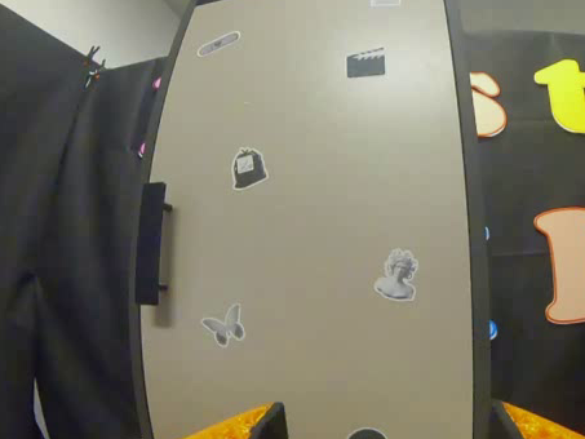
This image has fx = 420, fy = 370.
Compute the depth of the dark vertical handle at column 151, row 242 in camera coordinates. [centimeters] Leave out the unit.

40.9

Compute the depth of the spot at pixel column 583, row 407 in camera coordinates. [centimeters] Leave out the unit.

65.4

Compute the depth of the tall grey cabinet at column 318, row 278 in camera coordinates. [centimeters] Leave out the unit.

36.7

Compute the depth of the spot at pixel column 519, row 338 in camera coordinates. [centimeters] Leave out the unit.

78.3

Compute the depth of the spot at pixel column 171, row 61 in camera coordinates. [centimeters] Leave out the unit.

50.0

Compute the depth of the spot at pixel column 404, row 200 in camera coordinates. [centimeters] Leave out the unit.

36.1

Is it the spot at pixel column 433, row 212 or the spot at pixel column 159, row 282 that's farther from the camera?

spot at pixel column 159, row 282

